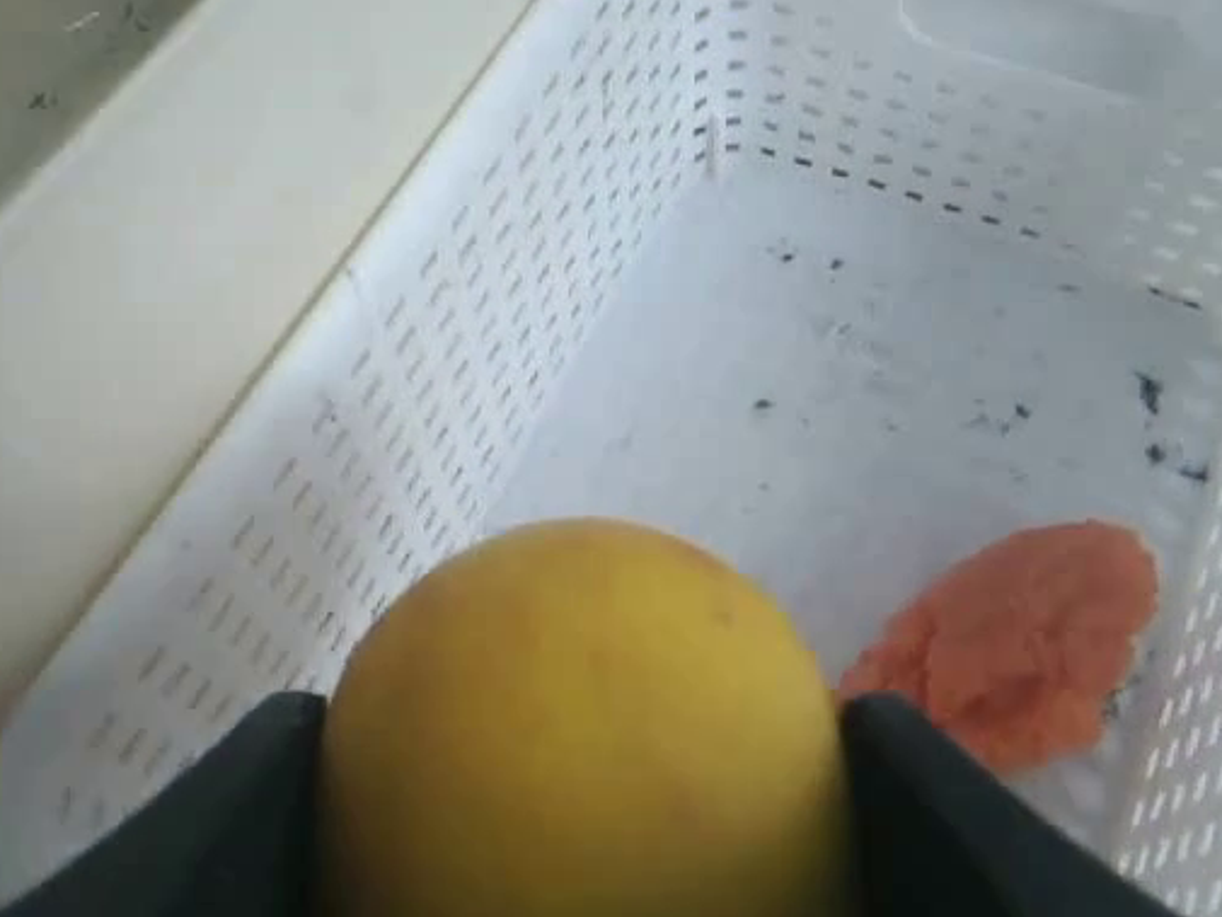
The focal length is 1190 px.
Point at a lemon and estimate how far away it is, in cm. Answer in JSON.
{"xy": [584, 717], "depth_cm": 9.2}
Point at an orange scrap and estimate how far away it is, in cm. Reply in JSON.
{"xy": [1007, 644], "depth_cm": 19.1}
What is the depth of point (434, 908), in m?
0.09
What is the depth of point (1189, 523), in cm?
23.2
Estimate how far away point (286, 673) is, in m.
0.19
